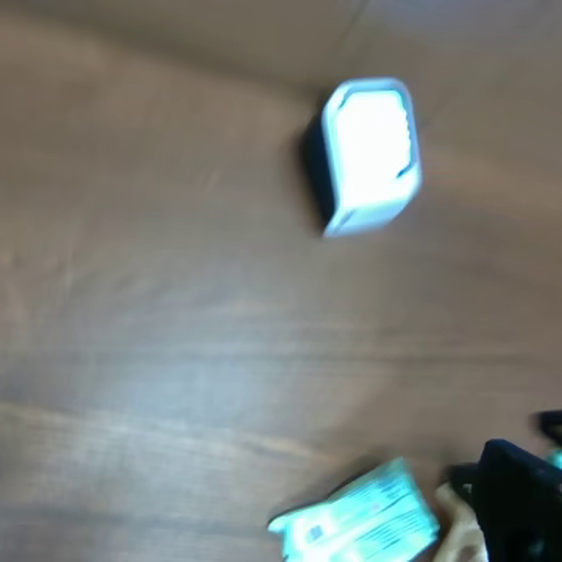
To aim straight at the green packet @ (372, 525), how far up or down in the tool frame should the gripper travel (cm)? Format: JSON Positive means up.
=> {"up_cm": -29.3}
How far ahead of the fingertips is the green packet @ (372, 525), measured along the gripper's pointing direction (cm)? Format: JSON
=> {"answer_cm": 21.6}
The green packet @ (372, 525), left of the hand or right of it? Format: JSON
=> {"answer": "right"}
